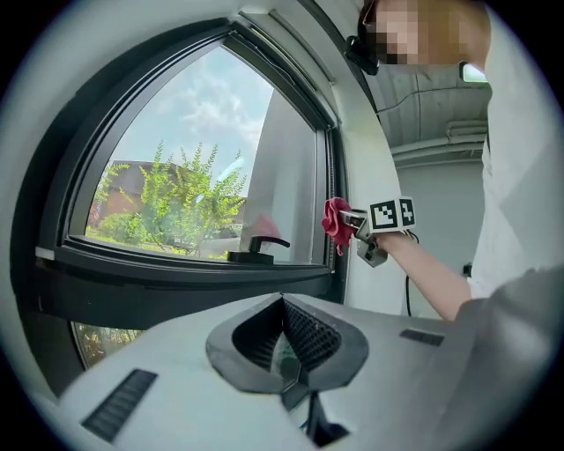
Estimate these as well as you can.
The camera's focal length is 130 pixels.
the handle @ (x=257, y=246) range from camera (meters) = 0.292
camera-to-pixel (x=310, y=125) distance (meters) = 0.641
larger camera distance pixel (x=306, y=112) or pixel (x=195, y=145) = pixel (x=306, y=112)
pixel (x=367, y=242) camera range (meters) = 0.267
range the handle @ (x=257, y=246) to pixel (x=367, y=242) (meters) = 0.250
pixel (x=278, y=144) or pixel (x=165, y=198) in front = pixel (x=165, y=198)
